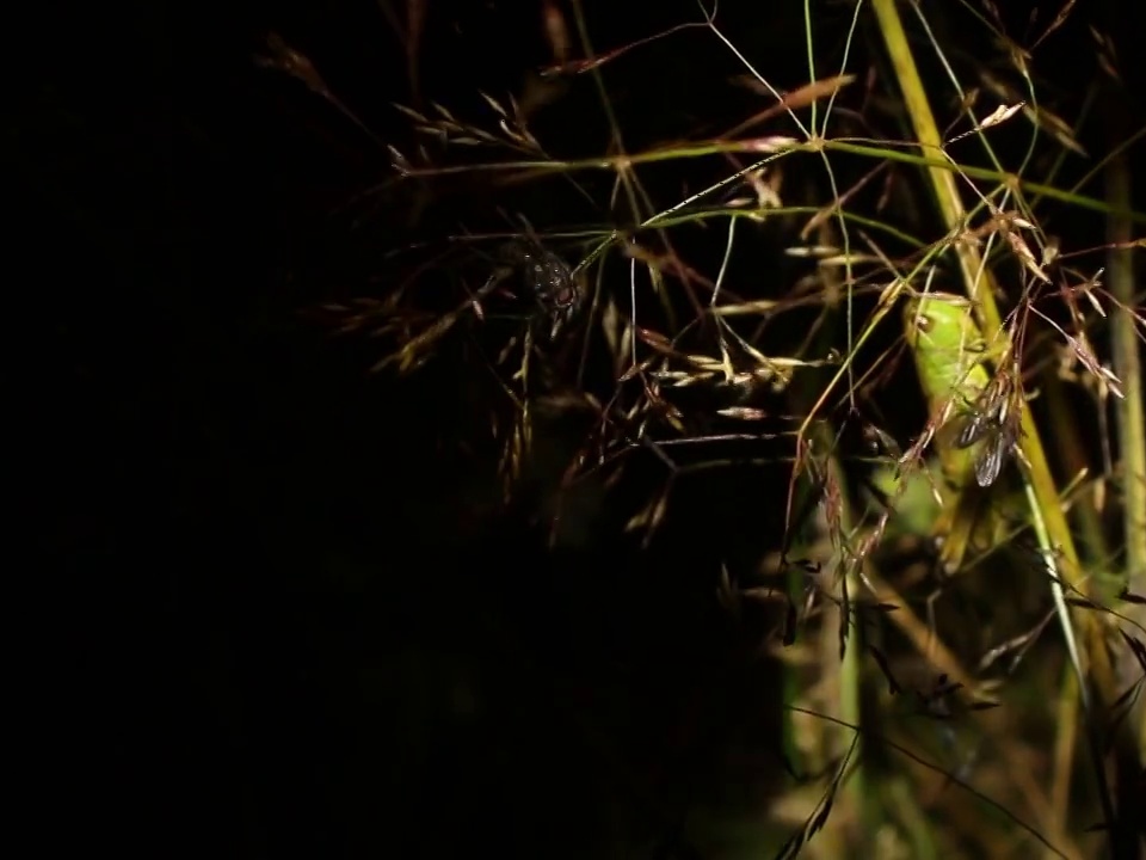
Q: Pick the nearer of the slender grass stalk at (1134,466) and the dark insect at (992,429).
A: dark insect
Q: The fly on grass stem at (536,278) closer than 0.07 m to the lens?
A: no
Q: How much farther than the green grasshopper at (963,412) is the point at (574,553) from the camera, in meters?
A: 0.037
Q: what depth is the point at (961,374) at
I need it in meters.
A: 0.129
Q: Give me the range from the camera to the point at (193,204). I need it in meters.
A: 0.153
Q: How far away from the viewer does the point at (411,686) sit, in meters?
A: 0.161
